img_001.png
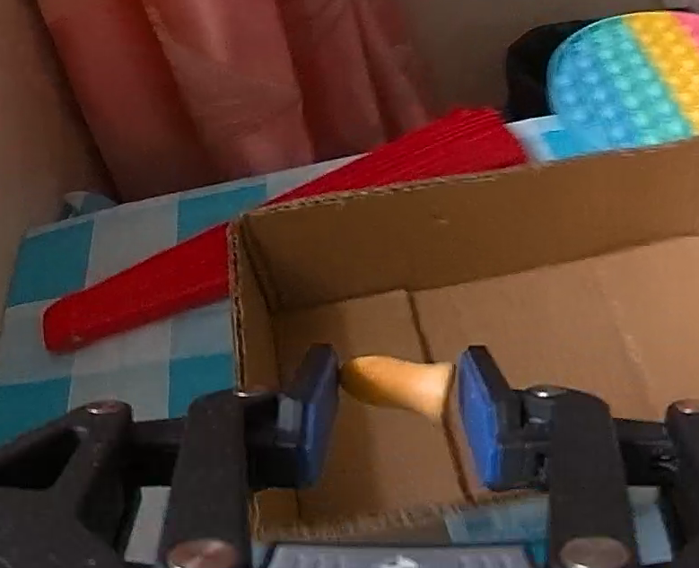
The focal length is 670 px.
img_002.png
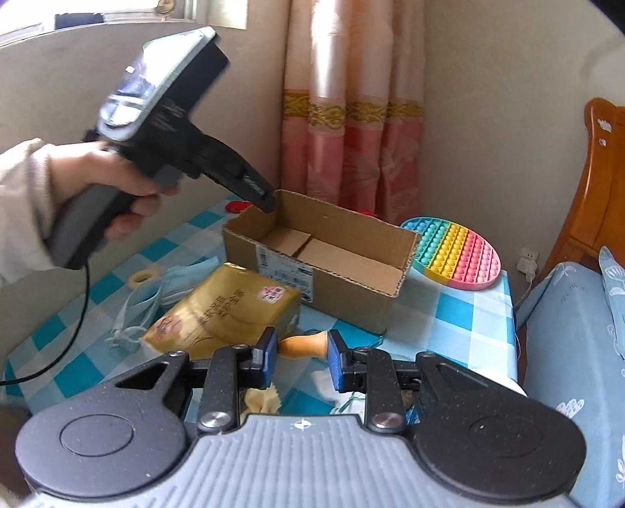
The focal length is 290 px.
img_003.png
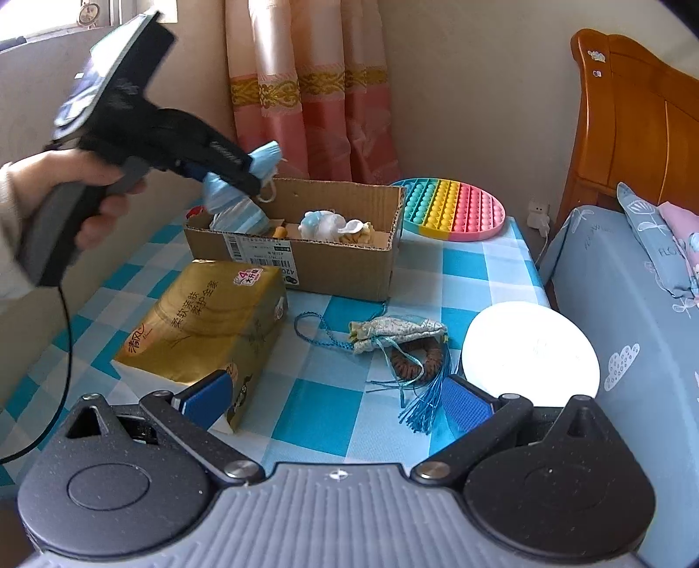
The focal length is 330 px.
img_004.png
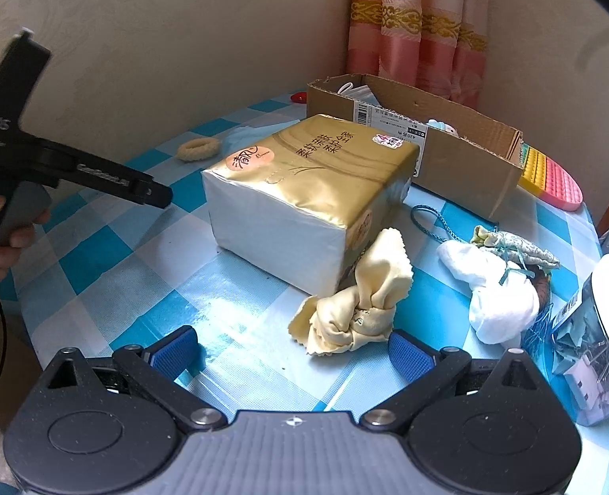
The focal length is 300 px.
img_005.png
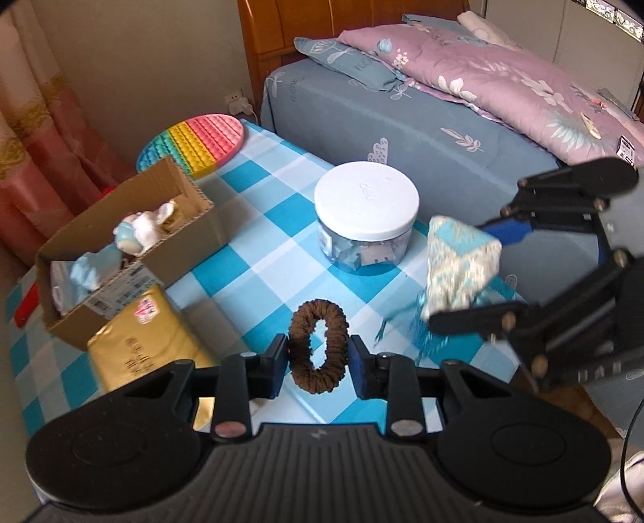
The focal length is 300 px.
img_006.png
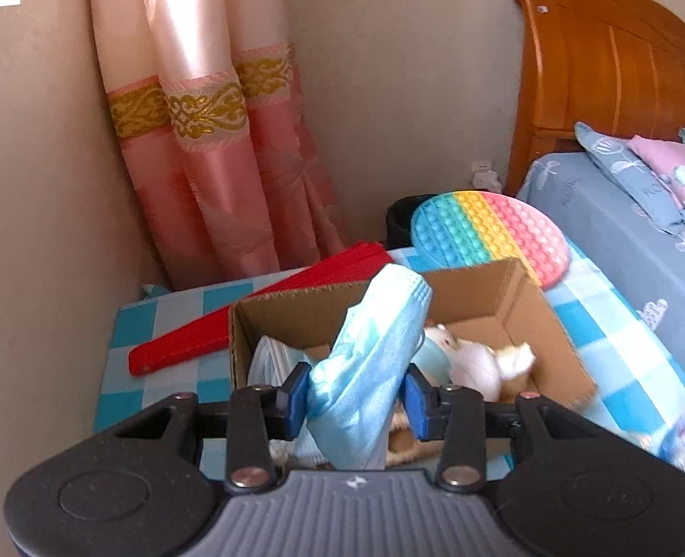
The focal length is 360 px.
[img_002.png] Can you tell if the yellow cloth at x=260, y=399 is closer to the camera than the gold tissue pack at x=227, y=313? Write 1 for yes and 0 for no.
1
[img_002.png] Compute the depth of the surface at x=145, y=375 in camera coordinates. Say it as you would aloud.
Eight centimetres.
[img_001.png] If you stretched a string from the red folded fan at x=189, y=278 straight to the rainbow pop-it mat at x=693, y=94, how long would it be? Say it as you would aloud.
Thirty-two centimetres.
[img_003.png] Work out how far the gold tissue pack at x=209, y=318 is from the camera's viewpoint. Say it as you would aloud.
Twenty-two centimetres.
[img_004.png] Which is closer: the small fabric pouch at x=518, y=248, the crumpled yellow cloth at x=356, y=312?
The crumpled yellow cloth.
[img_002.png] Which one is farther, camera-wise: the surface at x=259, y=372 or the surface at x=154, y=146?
The surface at x=154, y=146.
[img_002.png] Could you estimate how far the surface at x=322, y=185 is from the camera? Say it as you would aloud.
Sixty centimetres.
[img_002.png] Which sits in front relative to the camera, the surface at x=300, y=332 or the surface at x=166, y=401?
The surface at x=166, y=401.
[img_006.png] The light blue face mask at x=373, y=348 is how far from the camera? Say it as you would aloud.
Thirteen centimetres.
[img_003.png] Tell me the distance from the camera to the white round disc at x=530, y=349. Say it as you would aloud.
Eighteen centimetres.
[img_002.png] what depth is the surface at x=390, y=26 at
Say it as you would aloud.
Forty-three centimetres.
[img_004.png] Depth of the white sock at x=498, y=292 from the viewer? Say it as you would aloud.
Fourteen centimetres.
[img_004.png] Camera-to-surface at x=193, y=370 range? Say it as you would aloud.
Fourteen centimetres.
